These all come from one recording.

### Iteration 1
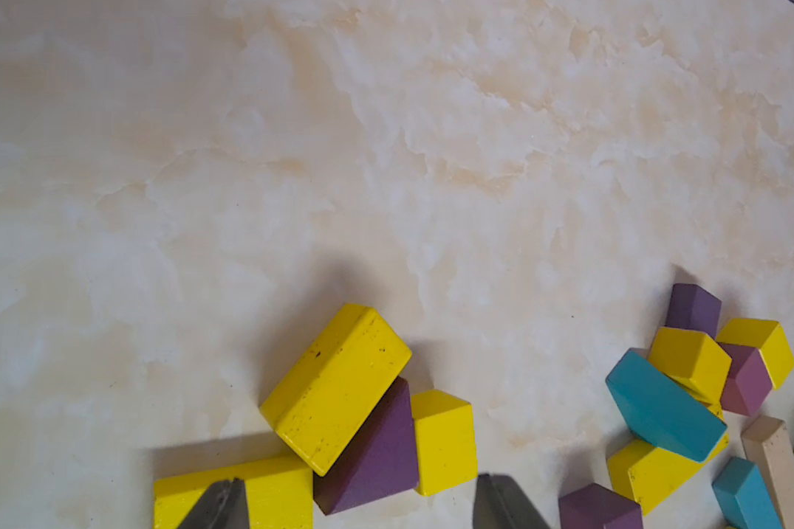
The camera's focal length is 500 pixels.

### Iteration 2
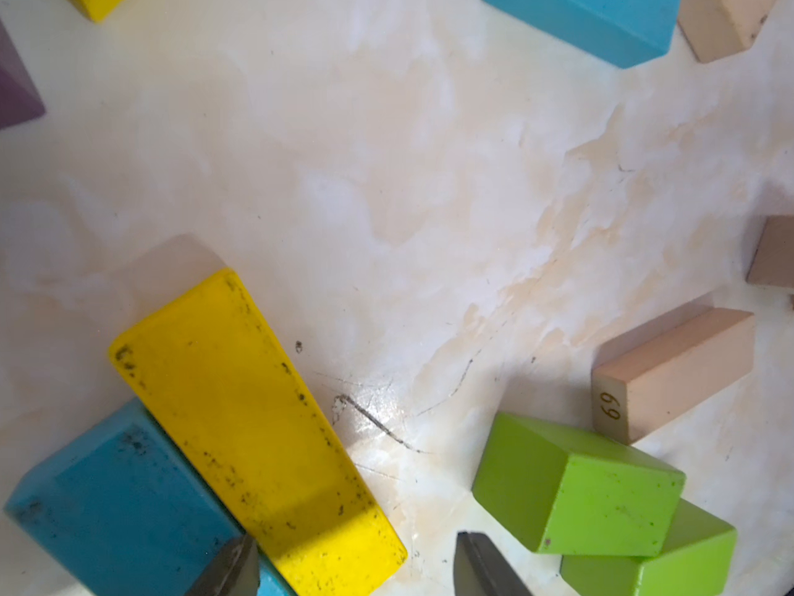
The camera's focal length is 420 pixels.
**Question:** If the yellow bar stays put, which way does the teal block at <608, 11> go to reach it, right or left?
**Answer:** left

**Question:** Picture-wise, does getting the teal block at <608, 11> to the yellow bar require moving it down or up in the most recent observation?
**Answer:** down

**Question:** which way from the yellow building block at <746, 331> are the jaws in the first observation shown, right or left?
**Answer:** left

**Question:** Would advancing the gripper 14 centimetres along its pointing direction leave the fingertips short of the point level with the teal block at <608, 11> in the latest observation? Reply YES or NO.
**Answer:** NO

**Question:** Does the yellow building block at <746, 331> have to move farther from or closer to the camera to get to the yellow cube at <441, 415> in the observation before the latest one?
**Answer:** closer

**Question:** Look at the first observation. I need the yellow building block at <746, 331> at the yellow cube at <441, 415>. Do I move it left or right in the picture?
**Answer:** left

